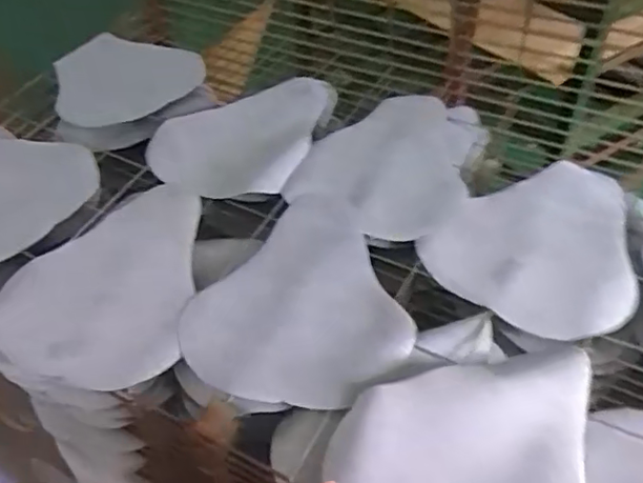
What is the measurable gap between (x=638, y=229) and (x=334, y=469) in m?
0.493

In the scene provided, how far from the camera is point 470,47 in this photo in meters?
1.004

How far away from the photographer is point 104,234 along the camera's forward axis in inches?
32.85

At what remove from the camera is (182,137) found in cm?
97.8

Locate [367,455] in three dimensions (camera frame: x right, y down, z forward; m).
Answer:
(0.044, 0.204, 0.616)

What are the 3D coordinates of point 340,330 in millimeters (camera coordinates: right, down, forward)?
(21, 99, 713)

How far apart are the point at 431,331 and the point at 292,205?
260mm

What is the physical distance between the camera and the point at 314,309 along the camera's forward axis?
2.415 feet

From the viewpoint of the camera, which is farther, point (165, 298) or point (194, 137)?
point (194, 137)

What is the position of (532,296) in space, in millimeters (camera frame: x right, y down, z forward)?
(239, 63, 751)

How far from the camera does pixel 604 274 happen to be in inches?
29.97

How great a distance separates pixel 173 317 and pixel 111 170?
34.6 centimetres

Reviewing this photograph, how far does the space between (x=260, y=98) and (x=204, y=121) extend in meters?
0.102

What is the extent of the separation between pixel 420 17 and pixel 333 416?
647 mm

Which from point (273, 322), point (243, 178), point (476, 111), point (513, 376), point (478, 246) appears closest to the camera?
point (513, 376)

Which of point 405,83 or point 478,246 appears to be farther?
point 405,83

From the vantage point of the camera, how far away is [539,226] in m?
0.822

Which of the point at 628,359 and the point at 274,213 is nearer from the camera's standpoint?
the point at 628,359

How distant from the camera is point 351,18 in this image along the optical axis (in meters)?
1.081

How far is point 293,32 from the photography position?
116.2 cm

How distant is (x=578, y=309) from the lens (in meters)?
0.726

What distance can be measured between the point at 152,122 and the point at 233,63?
34.4 cm

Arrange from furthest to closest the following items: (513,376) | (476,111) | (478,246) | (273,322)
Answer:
(476,111), (478,246), (273,322), (513,376)
